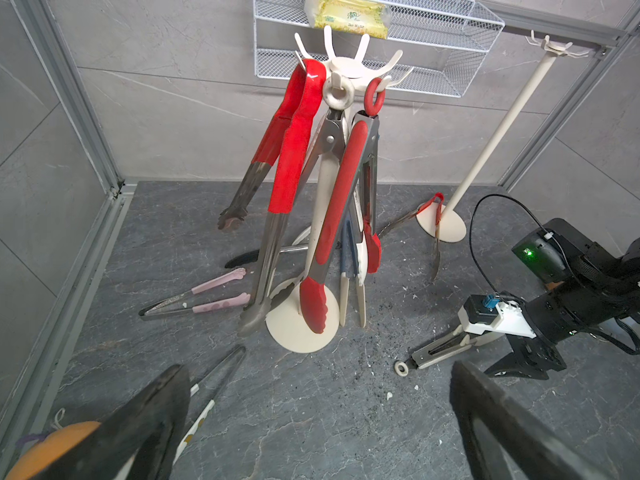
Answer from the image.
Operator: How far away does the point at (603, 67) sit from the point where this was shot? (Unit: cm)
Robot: Close to 65.9 centimeters.
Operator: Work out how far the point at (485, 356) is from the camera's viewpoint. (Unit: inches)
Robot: Approximately 20.3 inches.
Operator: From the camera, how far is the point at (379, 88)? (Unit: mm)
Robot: Roughly 182 millimeters.
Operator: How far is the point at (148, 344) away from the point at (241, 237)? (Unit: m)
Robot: Best guess: 0.248 meters.
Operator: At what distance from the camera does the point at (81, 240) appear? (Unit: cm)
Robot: The point at (81, 240) sits about 56.4 centimeters away.
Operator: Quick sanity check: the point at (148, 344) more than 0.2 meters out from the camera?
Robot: Yes.
